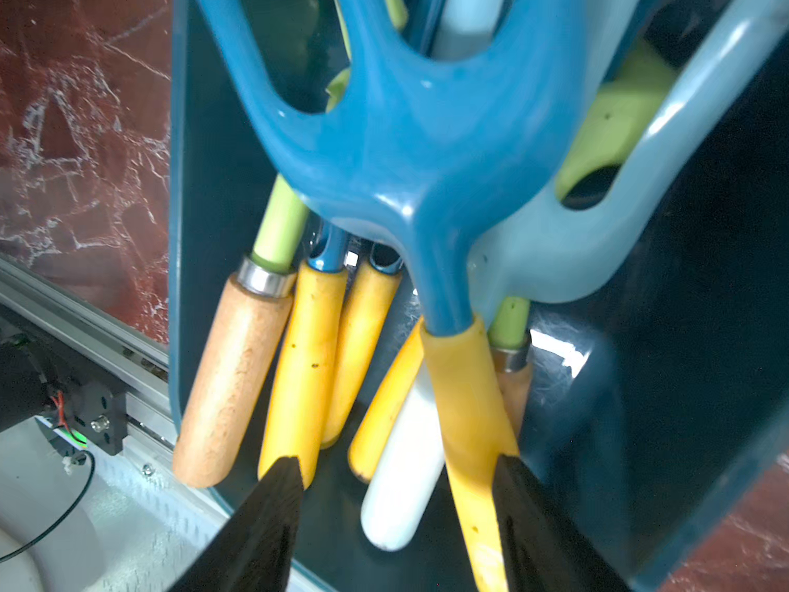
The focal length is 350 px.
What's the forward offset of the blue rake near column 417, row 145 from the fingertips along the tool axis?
About 0.5 inches.
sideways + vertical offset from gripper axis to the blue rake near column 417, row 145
0.2 inches right, 3.1 inches up.
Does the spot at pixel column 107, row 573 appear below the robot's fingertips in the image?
Yes.
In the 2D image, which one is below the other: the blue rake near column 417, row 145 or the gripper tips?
The gripper tips.
